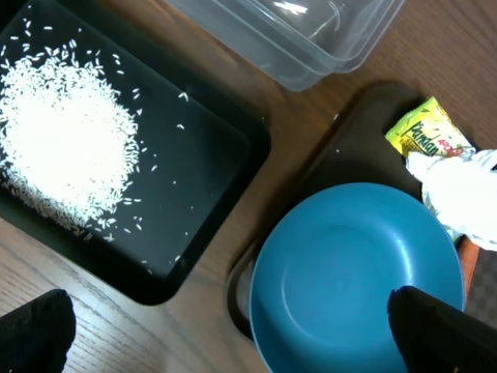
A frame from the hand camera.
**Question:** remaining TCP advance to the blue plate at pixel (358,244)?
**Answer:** 21.0 centimetres.

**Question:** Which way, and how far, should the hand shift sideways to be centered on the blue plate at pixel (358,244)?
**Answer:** Right 13.2 centimetres.

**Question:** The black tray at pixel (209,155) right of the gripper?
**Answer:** No.

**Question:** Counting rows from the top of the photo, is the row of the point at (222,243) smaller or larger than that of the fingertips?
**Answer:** Smaller.

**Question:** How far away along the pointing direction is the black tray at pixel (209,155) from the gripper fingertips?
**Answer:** 23.4 centimetres.

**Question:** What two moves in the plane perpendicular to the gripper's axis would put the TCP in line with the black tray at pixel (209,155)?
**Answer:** Left 1.9 centimetres and down 4.4 centimetres.

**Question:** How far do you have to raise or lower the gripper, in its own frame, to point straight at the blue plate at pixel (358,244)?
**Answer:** Down 12.9 centimetres.

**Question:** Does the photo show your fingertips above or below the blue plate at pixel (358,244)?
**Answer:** Below.

